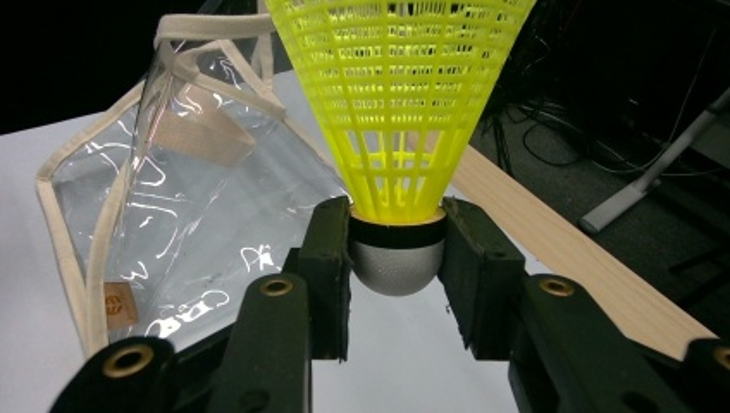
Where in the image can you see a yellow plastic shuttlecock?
(396, 112)

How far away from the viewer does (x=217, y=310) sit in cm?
28.3

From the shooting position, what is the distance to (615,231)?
1299 mm

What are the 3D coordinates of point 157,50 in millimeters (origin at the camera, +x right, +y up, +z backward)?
(-102, 77, -183)

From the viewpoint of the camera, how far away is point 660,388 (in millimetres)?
47

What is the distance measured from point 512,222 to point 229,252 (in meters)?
0.293

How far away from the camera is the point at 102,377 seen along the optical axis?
51 millimetres

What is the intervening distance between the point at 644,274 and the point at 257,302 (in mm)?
1463

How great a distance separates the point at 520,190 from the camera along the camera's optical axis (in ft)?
1.475

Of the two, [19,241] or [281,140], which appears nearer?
[19,241]

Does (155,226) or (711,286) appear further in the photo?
(711,286)

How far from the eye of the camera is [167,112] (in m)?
0.252

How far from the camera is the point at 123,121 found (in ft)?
1.073

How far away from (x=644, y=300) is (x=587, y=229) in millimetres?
1033

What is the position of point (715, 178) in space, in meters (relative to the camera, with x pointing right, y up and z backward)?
(1.400, 0.111, -1.483)

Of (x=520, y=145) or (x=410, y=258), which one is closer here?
(x=410, y=258)

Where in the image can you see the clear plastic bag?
(174,197)

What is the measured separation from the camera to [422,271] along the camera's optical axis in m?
0.088

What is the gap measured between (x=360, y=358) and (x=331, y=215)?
211 millimetres
